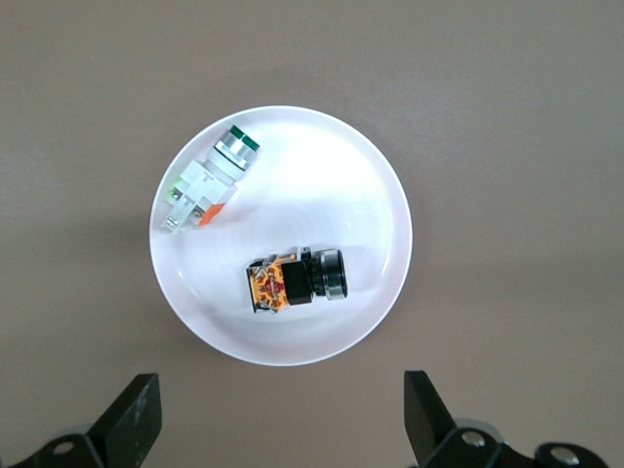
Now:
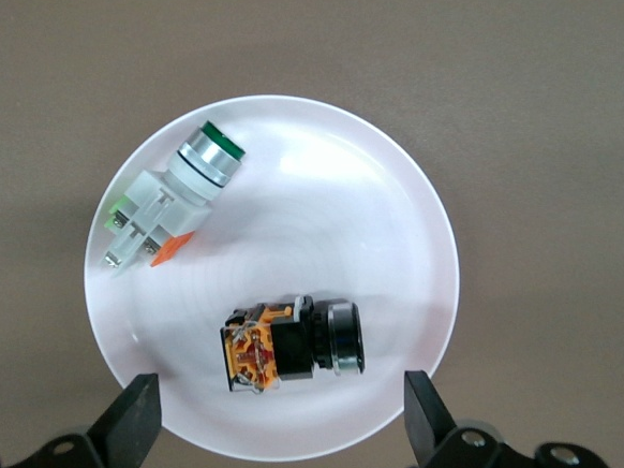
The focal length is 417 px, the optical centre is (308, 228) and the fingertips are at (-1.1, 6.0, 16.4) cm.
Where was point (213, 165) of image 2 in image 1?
[239, 155]
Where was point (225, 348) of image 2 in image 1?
[250, 282]
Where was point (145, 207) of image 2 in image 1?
[194, 185]
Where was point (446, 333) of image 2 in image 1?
[405, 267]
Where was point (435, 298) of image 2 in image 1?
[397, 245]
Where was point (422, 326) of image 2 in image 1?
[389, 266]
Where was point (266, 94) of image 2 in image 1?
[273, 105]
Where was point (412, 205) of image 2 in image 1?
[378, 180]
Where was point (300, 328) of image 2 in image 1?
[302, 266]
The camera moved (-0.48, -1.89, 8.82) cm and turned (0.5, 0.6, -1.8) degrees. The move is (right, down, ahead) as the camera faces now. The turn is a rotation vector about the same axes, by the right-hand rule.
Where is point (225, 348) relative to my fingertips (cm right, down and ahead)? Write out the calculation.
Match in image 1: (250, 282)
Lens distortion: small
With the camera's turn undone = (250, 282) rotated by (-0.5, -0.6, 1.8) degrees = (244, 284)
Disparity in y = 284 - 348 = -64 px
Pixels from centre = 284 - 228 = 56 px
Depth = (focal length × move down - pixels from centre × move ahead) / disparity = (417 × (-1.89) - 56 × 8.82) / (-64) = (-788.13 - 493.92) / (-64) = -1282.05 / (-64) = 20.0 cm
Right of the camera = (x - centre x) × depth / focal length = (225 - 308) × 20.0 / 417 = -4.0 cm
Down from the camera = (y - centre y) × depth / focal length = (348 - 228) × 20.0 / 417 = 5.8 cm
From the fingertips = (right, down, depth) - fingertips = (-4.0, 5.8, 20.0) - (-1.1, 6.0, 16.4) = (-2.9, -0.2, 3.6) cm
If I closed now, would that point be between the fingertips? no
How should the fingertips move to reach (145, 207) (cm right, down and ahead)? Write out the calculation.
Match in image 1: (194, 185)
Lens distortion: small
With the camera's turn undone = (194, 185) rotated by (-0.5, -0.6, 1.8) degrees = (191, 185)
Disparity in x = 191 - 145 = 46 px
Pixels from centre = 191 - 308 = -117 px
Depth = (focal length × move right - pixels from centre × move ahead) / disparity = (417 × (-0.48) - (-117) × 8.82) / 46 = (-200.16 - (-1031.94)) / 46 = 831.78 / 46 = 18.1 cm
Right of the camera = (x - centre x) × depth / focal length = (145 - 308) × 18.1 / 417 = -7.1 cm
Down from the camera = (y - centre y) × depth / focal length = (207 - 228) × 18.1 / 417 = -0.9 cm
From the fingertips = (right, down, depth) - fingertips = (-7.1, -0.9, 18.1) - (-1.1, 6.0, 16.4) = (-6.0, -6.9, 1.7) cm
If I closed now, would that point be between the fingertips? no
